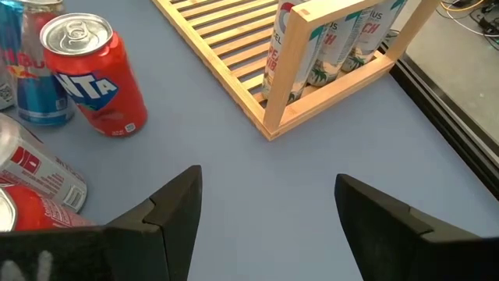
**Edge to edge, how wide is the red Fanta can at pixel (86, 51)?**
6.6cm

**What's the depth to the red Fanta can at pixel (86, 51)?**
20.3cm

